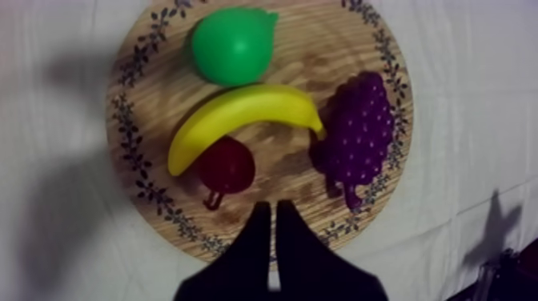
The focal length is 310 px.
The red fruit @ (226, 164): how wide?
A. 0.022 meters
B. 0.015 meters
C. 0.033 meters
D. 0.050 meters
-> D. 0.050 meters
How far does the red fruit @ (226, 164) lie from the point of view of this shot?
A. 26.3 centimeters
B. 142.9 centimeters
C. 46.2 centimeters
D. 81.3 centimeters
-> A. 26.3 centimeters
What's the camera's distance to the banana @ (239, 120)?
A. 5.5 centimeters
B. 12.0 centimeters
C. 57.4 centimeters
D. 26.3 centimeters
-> D. 26.3 centimeters
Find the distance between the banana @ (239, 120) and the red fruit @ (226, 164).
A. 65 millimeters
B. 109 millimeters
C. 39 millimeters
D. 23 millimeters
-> C. 39 millimeters
